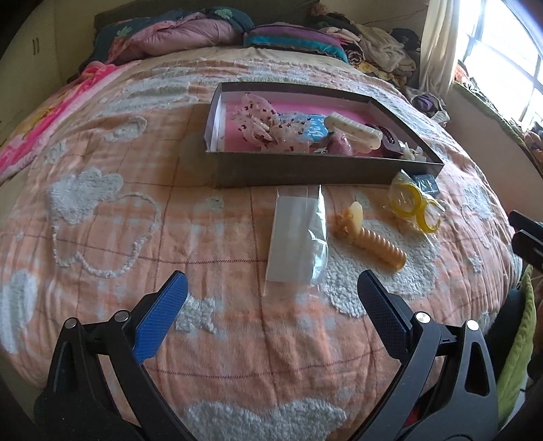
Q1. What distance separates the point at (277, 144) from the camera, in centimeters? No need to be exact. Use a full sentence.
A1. The z-distance from the camera to the point at (277, 144) is 21 cm.

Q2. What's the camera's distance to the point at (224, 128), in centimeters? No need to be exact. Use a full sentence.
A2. The distance between the lens and the point at (224, 128) is 26 cm.

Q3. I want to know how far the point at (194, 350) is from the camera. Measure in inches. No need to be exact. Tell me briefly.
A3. The point at (194, 350) is at a depth of 4 in.

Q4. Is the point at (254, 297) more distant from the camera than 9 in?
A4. No.

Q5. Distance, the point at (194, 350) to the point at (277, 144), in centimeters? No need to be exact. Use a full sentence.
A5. The segment joining the point at (194, 350) and the point at (277, 144) has a length of 20 cm.

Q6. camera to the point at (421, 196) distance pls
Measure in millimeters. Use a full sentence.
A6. Relative to the camera, the point at (421, 196) sits at a depth of 184 mm.

